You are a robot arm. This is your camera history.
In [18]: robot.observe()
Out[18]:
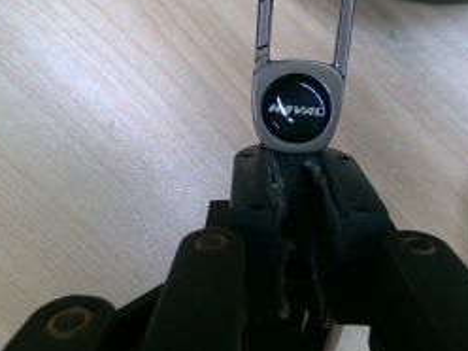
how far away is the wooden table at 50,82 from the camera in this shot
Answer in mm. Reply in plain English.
Approximately 151 mm.
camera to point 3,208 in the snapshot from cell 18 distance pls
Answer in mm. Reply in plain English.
Point 3,208 in the snapshot from cell 18 sits about 162 mm away.
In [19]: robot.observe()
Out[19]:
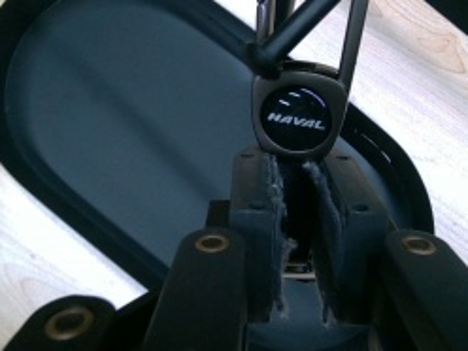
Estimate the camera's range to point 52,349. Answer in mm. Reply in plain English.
That's 55 mm.
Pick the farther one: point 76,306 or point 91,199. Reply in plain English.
It's point 91,199.
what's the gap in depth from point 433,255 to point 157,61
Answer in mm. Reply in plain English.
About 201 mm further away.
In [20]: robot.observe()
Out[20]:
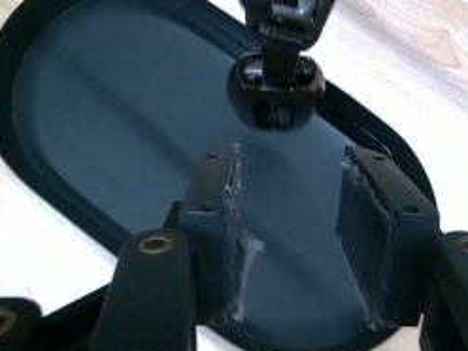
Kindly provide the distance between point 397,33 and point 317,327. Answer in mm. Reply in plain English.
It comes to 203 mm.
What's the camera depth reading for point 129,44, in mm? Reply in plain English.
It's roughly 280 mm from the lens.
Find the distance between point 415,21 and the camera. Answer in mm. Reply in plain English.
About 275 mm.
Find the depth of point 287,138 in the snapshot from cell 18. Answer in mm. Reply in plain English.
It's about 85 mm away.
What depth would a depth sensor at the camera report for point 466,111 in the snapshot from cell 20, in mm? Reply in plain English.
Point 466,111 in the snapshot from cell 20 sits about 266 mm away.
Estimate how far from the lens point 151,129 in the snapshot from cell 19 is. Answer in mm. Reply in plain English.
267 mm.
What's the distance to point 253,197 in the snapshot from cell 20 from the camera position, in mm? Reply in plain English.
Roughly 263 mm.
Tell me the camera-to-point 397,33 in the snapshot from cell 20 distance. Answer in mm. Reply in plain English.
Approximately 275 mm.
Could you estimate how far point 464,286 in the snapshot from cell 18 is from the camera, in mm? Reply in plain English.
About 60 mm from the camera.
